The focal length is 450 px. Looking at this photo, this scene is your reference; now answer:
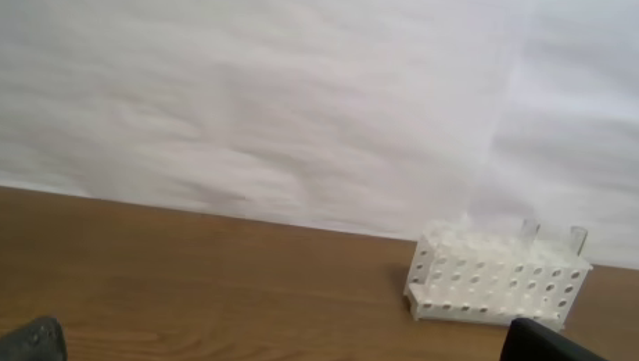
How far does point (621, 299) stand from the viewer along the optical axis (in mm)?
643

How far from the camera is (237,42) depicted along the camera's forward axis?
1.847 ft

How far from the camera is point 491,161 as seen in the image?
2.149ft

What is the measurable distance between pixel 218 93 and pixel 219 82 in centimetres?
1.5

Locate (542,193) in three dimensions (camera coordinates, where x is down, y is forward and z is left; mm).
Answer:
(19, 680, -323)

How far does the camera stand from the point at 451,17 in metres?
0.571

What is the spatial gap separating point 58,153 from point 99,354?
1.143 ft

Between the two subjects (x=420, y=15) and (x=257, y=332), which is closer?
(x=257, y=332)

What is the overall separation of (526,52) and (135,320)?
0.563 m

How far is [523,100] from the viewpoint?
621 millimetres

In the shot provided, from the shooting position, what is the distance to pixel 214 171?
0.635 meters

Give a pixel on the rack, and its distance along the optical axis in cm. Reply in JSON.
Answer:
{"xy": [498, 282], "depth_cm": 51.5}

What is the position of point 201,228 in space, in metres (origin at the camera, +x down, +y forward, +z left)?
(0.067, 0.616, 0.165)

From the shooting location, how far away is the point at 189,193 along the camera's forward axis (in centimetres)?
64.8

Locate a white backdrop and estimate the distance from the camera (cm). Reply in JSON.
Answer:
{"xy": [261, 54], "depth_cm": 57.1}

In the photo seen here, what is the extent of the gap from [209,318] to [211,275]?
0.076 m

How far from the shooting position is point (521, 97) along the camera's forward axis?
2.035 feet

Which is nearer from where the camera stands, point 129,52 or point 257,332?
point 257,332

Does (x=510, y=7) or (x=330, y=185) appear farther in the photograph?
(x=330, y=185)
